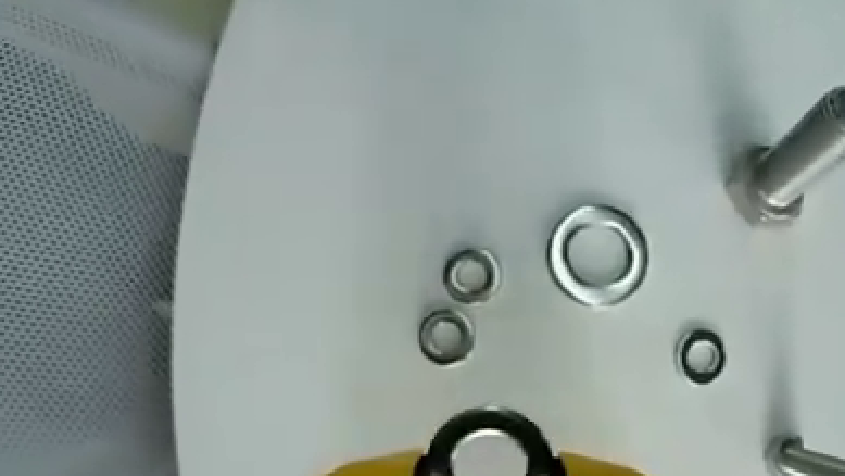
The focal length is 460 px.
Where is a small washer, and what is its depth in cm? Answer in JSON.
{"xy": [463, 290], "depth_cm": 16.3}
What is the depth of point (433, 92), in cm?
18.2
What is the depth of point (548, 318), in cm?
15.8
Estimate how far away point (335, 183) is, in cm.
17.9
